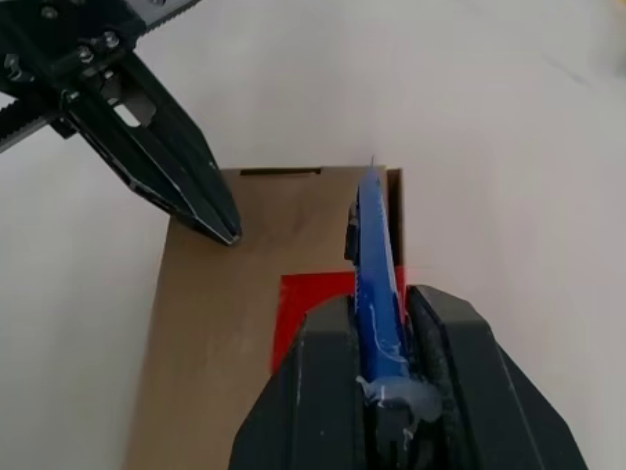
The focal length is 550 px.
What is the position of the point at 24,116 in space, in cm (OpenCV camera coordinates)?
(-10.2, -4.2, 20.2)

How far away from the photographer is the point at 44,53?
0.180 meters

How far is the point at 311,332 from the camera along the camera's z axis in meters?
0.074

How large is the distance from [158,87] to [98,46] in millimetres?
23

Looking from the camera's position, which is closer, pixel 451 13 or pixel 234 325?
pixel 234 325

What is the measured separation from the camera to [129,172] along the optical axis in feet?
0.627

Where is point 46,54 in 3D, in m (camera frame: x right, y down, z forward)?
(-0.084, -0.057, 0.180)

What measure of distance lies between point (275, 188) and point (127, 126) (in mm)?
59

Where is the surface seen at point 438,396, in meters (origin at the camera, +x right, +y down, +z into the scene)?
(0.016, 0.020, 0.066)

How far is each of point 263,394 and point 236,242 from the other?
14.7 cm

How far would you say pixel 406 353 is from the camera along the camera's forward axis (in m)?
0.075

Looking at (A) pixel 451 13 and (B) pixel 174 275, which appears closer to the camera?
(B) pixel 174 275

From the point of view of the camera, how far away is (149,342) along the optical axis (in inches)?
7.89

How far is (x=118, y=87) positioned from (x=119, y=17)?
2.4 centimetres

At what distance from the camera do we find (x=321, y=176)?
0.222 meters

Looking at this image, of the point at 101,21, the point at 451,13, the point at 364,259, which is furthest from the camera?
the point at 451,13

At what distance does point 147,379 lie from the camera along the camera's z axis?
0.193 metres

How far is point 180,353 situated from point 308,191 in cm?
7.8

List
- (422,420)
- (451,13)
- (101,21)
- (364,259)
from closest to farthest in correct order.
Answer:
(422,420) < (364,259) < (101,21) < (451,13)

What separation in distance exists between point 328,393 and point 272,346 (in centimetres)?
12.9

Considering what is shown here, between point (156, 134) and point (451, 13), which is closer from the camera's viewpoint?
point (156, 134)

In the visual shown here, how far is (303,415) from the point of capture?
0.061m

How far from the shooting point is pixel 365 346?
0.075 metres
